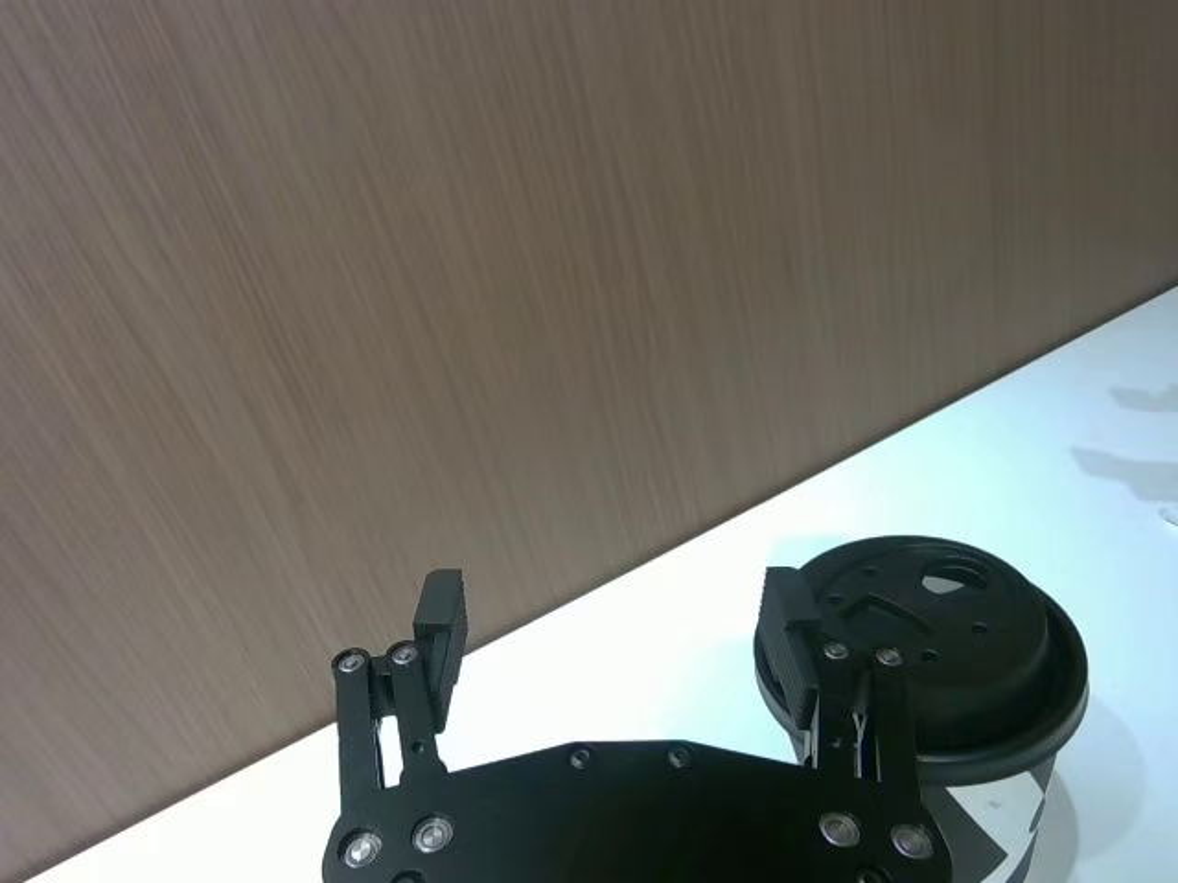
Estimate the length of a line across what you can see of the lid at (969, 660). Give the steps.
Physical size ≈ 7.6 cm
Opposite edges: (887, 537), (1037, 762)
Size in pixels = sqrt((1037 - 887)^2 + (762 - 537)^2) = 270 px
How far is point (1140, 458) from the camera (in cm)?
40.9
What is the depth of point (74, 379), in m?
0.295
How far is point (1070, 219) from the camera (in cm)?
53.1
